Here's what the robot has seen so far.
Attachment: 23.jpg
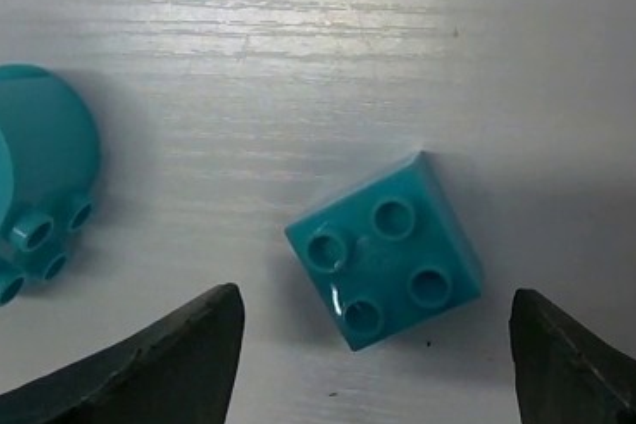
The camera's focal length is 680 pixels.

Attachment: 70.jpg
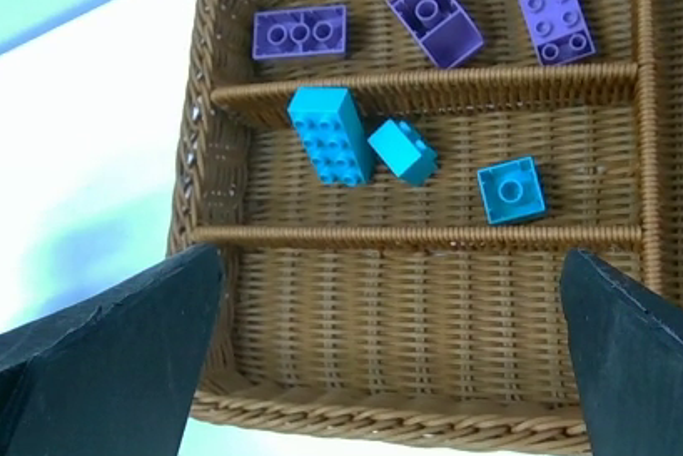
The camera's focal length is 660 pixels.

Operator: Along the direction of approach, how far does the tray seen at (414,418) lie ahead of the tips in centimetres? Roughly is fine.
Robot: 4 centimetres
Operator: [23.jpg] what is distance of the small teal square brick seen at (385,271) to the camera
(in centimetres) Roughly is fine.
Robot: 14 centimetres
